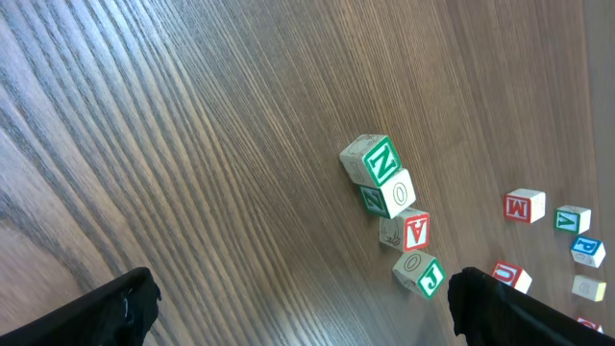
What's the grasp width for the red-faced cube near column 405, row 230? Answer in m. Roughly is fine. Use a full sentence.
For the red-faced cube near column 405, row 230, the width is 0.04 m.
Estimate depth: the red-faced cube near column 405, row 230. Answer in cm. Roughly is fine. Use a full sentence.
The depth of the red-faced cube near column 405, row 230 is 25 cm.
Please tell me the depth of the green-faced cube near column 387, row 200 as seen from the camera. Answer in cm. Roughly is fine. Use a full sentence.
From where the picture was taken, the green-faced cube near column 387, row 200 is about 24 cm away.
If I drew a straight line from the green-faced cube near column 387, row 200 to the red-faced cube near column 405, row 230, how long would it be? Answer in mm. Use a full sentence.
The red-faced cube near column 405, row 230 lies at a distance from the green-faced cube near column 387, row 200 of about 34 mm.
